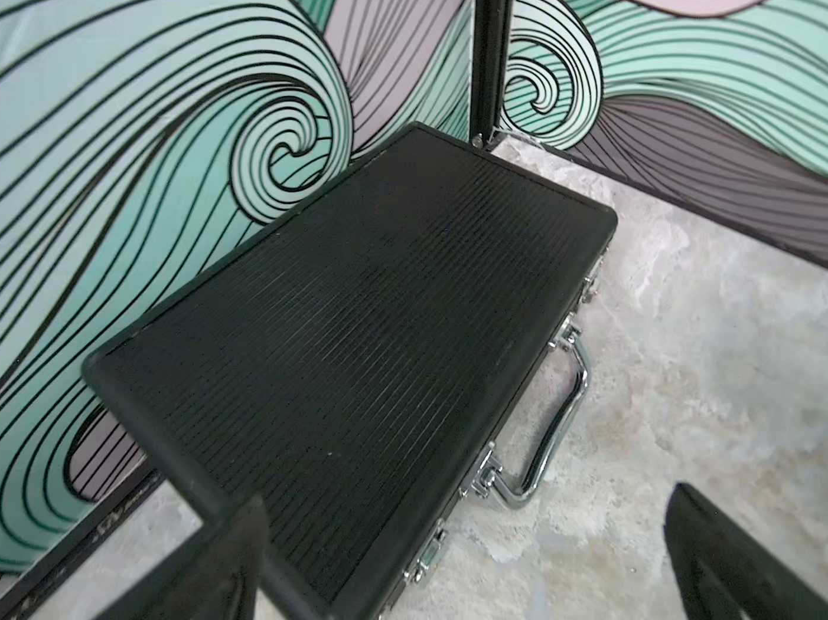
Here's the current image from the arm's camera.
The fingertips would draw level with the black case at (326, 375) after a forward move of 11.1cm.
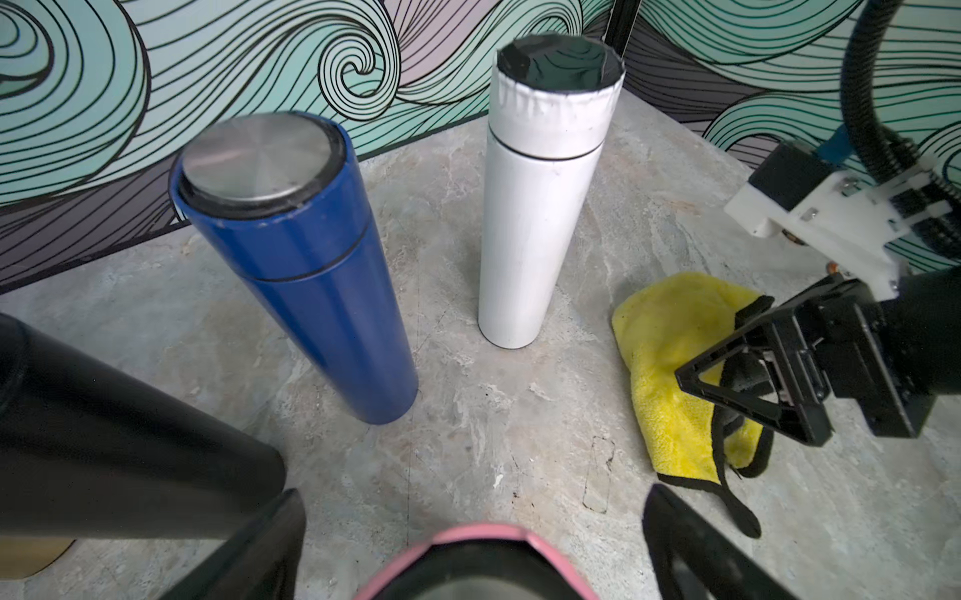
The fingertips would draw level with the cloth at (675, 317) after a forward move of 19.1cm.
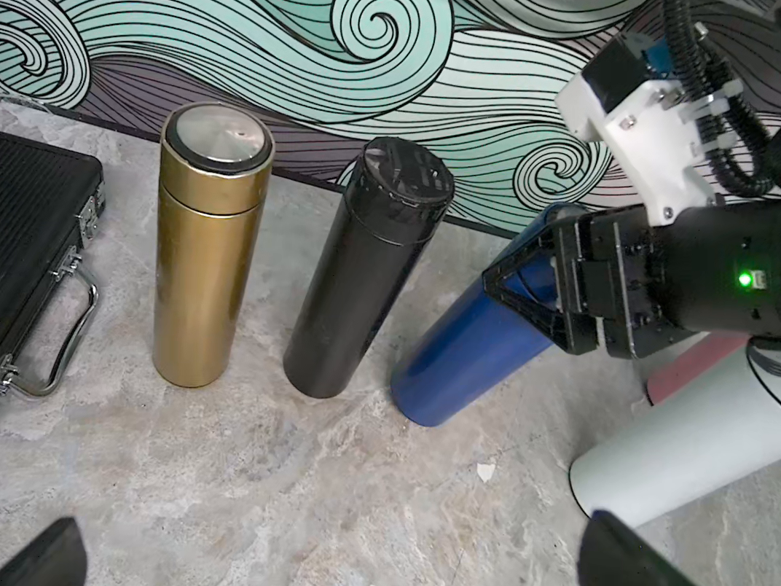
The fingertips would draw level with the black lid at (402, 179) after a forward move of 21.5cm.
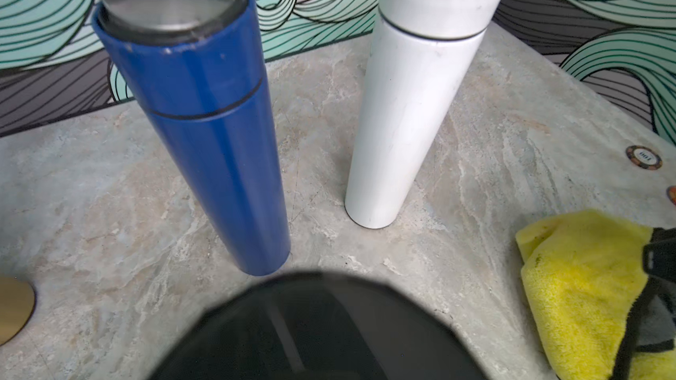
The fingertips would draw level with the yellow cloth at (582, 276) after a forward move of 13.0cm.
